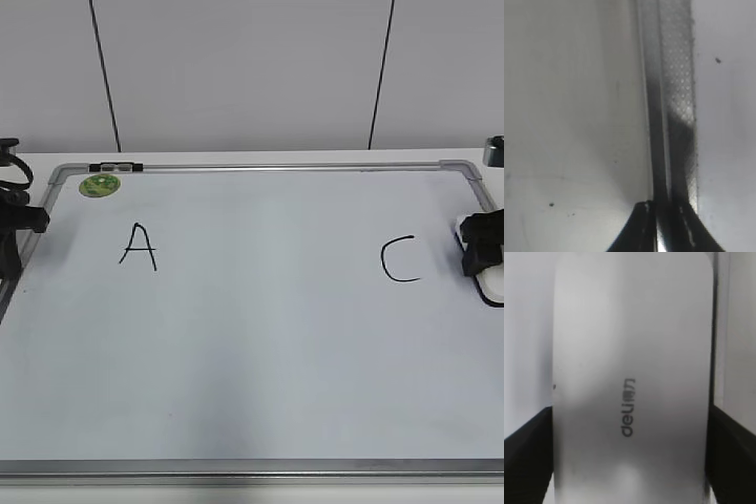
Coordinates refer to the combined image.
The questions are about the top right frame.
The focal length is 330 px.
how far is the frame strip near (x=675, y=90) off the gripper centerline, left or right? Reply in plain English. Answer: Centering the tool tip on the frame strip near (x=675, y=90) calls for a sideways translation of 0.5 cm right.
State the up/down offset of the frame strip near (x=675, y=90) from the gripper's pointing line in the tool frame. Reply in plain English. Answer: In the gripper frame, the vertical correction needed to align with the frame strip near (x=675, y=90) is 5.3 cm up.
How far back from the lens is the frame strip near (x=675, y=90)? Reply in plain English. Answer: The frame strip near (x=675, y=90) lies at roughly 10.3 cm from the camera.
